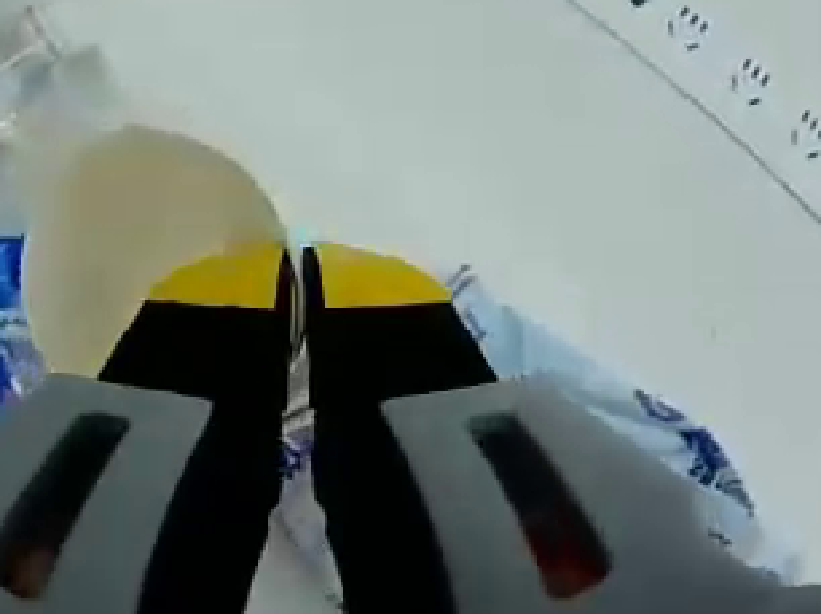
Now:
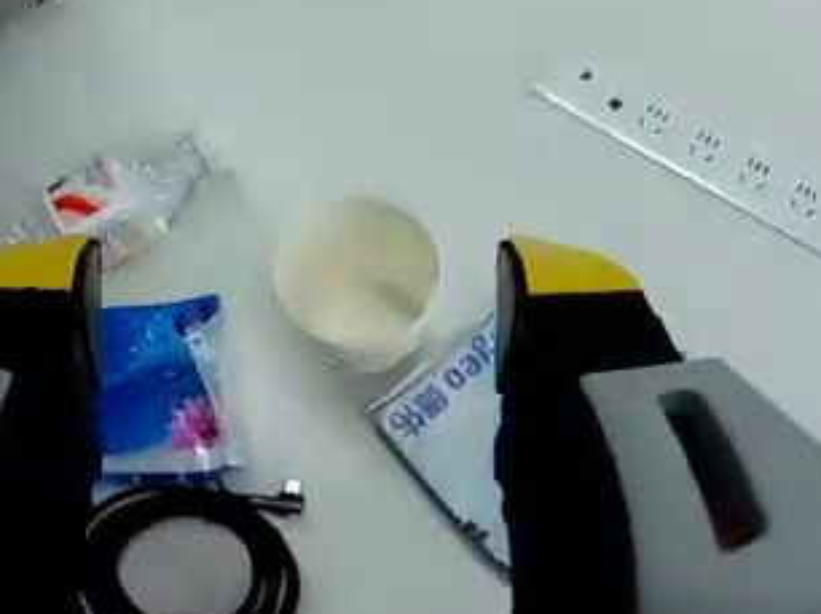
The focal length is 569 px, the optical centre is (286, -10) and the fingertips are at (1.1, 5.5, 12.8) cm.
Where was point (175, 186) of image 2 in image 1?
[5, 81]
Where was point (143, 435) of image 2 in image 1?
out of view
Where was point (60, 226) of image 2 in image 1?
out of view
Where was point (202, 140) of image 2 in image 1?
[47, 17]
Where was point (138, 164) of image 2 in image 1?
out of view
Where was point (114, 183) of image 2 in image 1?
out of view
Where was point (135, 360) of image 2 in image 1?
out of view
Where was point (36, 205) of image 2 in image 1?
out of view
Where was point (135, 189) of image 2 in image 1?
out of view
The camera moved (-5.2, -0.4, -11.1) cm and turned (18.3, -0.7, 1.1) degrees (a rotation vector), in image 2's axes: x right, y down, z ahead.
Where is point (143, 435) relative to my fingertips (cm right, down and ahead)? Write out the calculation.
In image 1: out of view, so can't triangulate
Depth ≈ 20.7 cm
Right of the camera ≈ -7.0 cm
Down from the camera ≈ 21.8 cm
Offset = (right, down, depth) - fingertips = (-7.0, 21.8, 20.7) - (1.1, 5.5, 12.8) = (-8.1, 16.3, 7.9) cm
Is that point where the fingertips would close? no
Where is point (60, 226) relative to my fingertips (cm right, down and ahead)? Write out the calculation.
In image 1: out of view, so can't triangulate
Depth ≈ 28.2 cm
Right of the camera ≈ -12.7 cm
Down from the camera ≈ 13.3 cm
Offset = (right, down, depth) - fingertips = (-12.7, 13.3, 28.2) - (1.1, 5.5, 12.8) = (-13.8, 7.8, 15.4) cm
Is that point where the fingertips would close? no
